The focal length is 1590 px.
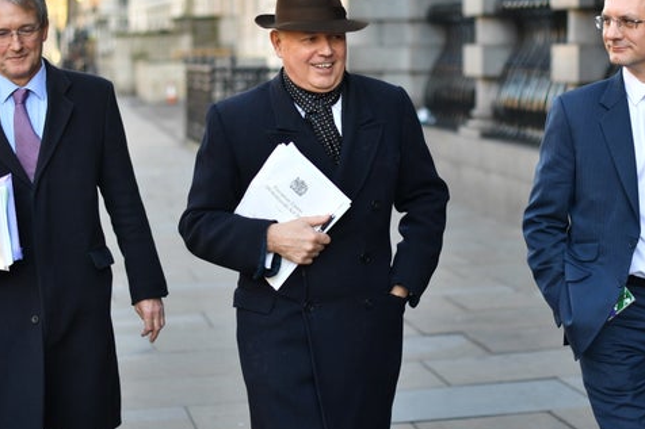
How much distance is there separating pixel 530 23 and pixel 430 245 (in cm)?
1103

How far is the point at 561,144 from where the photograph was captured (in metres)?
4.39

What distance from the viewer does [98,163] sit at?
4923 mm

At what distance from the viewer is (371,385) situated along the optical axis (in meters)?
4.44

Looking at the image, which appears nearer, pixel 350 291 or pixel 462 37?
pixel 350 291

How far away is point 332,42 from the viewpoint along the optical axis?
4339 mm

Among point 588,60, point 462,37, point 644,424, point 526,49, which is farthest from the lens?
point 462,37

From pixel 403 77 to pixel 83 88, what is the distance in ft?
45.4

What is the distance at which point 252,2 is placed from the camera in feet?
145

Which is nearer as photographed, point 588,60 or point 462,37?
point 588,60

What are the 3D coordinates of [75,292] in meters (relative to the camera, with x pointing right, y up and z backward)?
(-0.74, -0.24, -4.82)

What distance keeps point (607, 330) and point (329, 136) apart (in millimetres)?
939

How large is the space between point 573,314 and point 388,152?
710 millimetres

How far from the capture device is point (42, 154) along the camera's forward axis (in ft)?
15.6

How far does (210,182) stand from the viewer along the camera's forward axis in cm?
446

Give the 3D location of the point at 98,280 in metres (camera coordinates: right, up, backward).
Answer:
(-0.68, -0.20, -4.88)

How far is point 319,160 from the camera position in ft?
14.6

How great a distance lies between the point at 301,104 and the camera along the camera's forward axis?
4.46m

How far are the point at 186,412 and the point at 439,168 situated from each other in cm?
998

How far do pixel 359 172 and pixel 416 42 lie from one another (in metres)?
14.3

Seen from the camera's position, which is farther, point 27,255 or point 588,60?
point 588,60

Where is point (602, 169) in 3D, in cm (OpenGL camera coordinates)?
(76, 12, -431)

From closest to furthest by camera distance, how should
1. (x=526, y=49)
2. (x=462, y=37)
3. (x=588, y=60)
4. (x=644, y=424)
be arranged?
(x=644, y=424)
(x=588, y=60)
(x=526, y=49)
(x=462, y=37)
